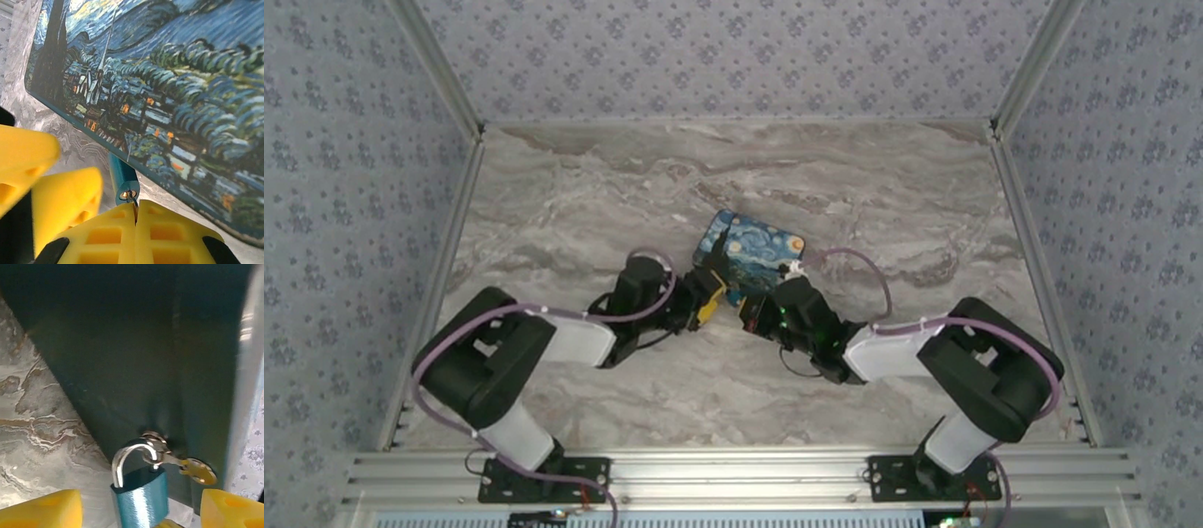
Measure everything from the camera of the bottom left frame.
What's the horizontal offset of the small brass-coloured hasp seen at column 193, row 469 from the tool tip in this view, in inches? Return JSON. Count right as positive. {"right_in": 0.9}
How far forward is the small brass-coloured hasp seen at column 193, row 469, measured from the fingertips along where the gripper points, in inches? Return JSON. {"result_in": 0.9}
